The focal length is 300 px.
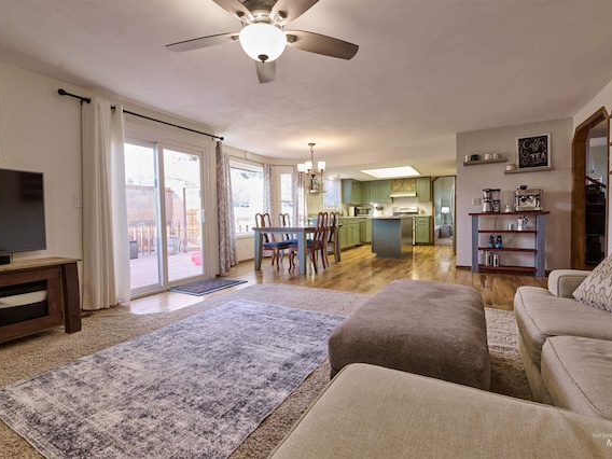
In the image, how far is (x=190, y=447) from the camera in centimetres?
122

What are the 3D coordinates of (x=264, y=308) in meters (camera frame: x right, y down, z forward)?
(-0.43, 0.82, 3.08)

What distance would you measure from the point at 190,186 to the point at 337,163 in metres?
3.68

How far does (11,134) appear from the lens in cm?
264

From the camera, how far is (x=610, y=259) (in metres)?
1.79

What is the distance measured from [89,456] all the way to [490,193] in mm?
5656

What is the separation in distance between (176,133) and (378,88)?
2801 millimetres

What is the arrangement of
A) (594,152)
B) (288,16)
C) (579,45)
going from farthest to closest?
(594,152), (579,45), (288,16)

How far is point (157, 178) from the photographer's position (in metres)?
4.00

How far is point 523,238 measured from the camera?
4.99 metres

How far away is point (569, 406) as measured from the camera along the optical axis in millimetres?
941

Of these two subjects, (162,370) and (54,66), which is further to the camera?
(54,66)

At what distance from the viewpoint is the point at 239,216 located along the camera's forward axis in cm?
655

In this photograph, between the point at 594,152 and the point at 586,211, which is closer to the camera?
the point at 586,211

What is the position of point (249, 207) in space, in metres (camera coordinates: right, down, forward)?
(-1.30, -0.51, 6.80)

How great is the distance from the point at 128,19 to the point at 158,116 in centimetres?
204

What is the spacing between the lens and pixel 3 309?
7.33ft

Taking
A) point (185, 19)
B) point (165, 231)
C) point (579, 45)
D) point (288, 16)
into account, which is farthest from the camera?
point (165, 231)

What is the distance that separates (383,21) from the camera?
2.15 metres

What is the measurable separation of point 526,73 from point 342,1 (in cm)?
224

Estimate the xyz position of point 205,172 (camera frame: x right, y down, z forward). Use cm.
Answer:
(-160, -89, 468)

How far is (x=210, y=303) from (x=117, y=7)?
267 centimetres

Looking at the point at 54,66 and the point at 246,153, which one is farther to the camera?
the point at 246,153
